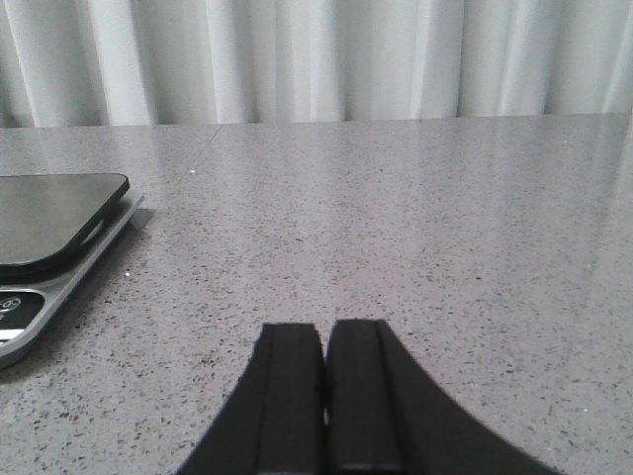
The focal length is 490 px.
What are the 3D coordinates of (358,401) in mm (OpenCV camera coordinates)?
(7, 29, 80)

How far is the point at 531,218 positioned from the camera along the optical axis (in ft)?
1.245

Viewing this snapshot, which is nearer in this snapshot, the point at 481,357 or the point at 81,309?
the point at 481,357

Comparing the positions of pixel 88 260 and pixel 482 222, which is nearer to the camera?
pixel 88 260

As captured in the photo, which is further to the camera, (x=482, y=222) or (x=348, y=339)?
(x=482, y=222)

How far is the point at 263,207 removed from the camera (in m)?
0.416

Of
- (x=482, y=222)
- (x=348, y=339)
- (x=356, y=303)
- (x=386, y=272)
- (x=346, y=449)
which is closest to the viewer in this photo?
(x=346, y=449)

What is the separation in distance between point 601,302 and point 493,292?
0.058 m

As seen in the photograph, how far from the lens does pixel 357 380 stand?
8.5cm

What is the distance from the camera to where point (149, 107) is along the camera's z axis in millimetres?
683

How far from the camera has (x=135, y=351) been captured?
25.1 centimetres

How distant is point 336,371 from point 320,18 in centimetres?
61.9

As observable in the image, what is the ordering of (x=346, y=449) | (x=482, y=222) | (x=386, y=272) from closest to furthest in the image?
(x=346, y=449) → (x=386, y=272) → (x=482, y=222)

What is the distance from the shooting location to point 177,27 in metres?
0.658

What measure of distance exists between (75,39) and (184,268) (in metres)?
0.507

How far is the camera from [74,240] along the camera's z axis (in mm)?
291

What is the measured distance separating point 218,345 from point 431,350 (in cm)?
10.9

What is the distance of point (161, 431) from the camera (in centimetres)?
20.4

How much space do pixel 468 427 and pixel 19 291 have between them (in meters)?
0.265

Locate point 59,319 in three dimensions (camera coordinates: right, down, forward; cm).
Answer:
(-14.4, 5.3, 27.8)

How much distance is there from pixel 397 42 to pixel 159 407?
585mm

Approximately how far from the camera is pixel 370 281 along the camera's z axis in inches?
11.96

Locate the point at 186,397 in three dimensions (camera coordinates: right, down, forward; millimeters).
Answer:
(-57, 77, 221)
